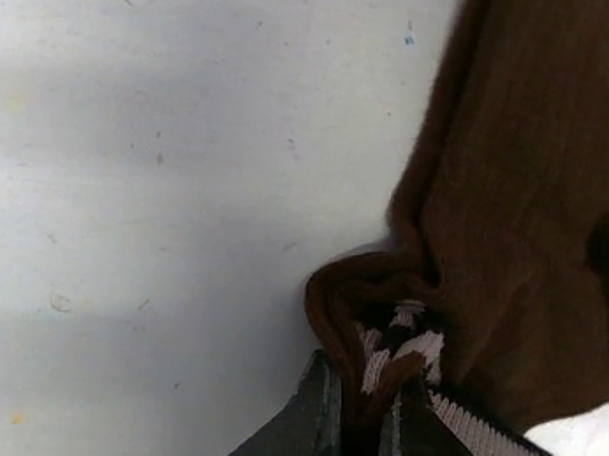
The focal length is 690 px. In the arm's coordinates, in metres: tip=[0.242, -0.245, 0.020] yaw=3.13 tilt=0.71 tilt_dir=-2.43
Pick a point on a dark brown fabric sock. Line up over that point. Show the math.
Dark brown fabric sock: at (571, 90)
Where the gripper would land: (345, 343)
Offset right in the picture ≈ 0.058 m
Offset up in the picture ≈ 0.054 m
Picture right, in the arm's axes = (cos(yaw), sin(yaw)) = (cos(3.13), sin(3.13)) = (-1.000, 0.012)
Picture up, in the arm's axes = (-sin(yaw), cos(yaw)) = (-0.012, -1.000)
Move = offset right × picture right + offset up × picture up = 0.058 × (-1.000, 0.012) + 0.054 × (-0.012, -1.000) = (-0.059, -0.053) m
New position = tip + move = (0.242, -0.245) + (-0.059, -0.053) = (0.183, -0.298) m
Length of the move = √((-0.059)² + (-0.053)²) = 0.079 m
Already lined up (within 0.02 m)? 0.079 ≥ 0.02, so no
